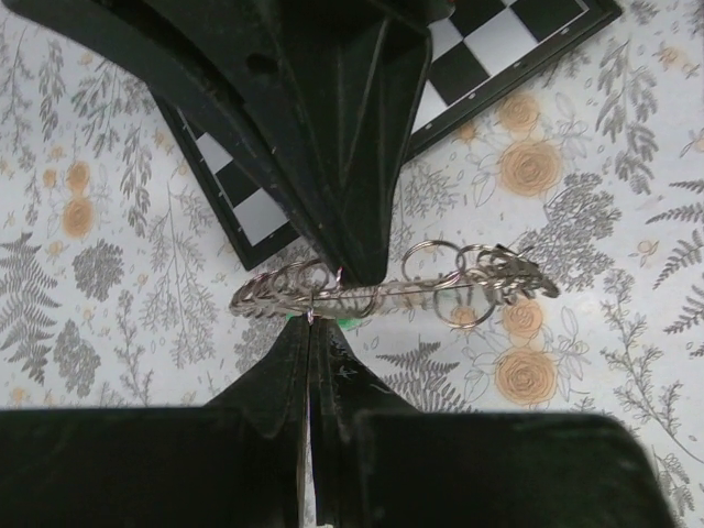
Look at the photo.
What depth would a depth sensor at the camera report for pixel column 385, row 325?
~0.363 m
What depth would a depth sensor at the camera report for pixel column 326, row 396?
~0.083 m
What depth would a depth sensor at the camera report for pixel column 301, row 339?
~0.117 m
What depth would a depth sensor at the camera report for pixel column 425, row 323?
~0.356 m
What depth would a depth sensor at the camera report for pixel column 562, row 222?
~0.336 m
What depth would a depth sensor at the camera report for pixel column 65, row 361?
~0.444 m
